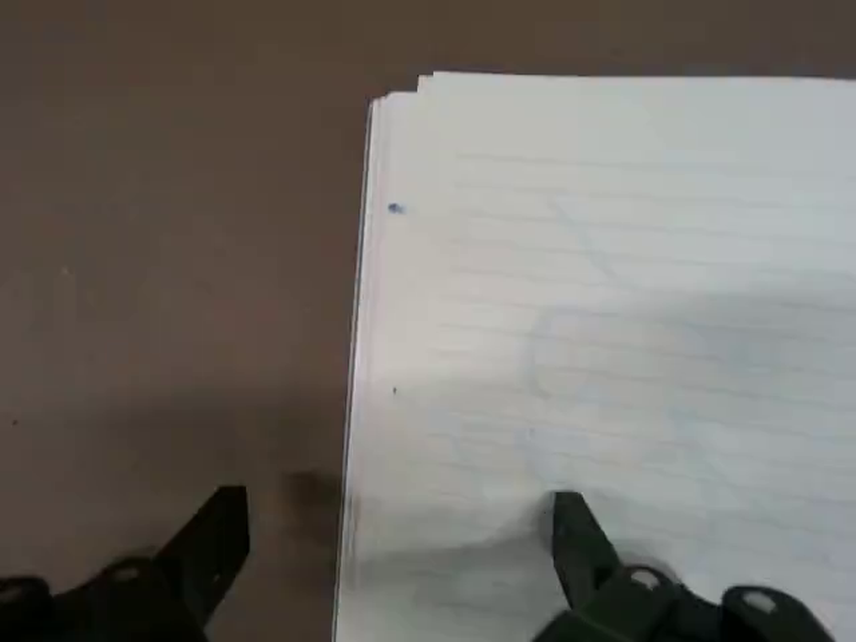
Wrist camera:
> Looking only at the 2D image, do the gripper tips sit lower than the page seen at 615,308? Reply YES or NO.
YES
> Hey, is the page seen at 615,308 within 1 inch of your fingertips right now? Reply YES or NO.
NO
